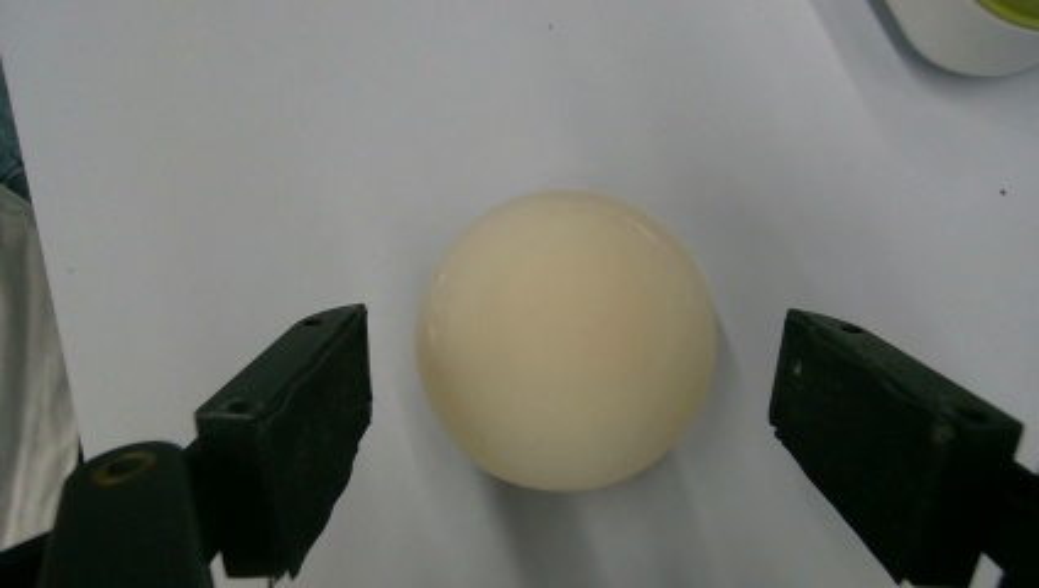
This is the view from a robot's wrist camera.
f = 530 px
(1) How far is the ball from me, looking through this camera? Reply in plain English.
Solution: In camera coordinates, the ball has a depth of 109mm.
(2) the ball, width
Reply in plain English.
Solution: The ball is roughly 65mm across.
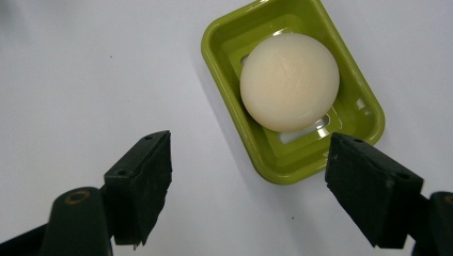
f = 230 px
(3) How far is the glossy green soap dish from me, looking through this camera? Reply in plain English.
Solution: In camera coordinates, the glossy green soap dish has a depth of 170mm.
(4) the smooth round cream soap, width
Reply in plain English.
Solution: The smooth round cream soap is roughly 66mm across.
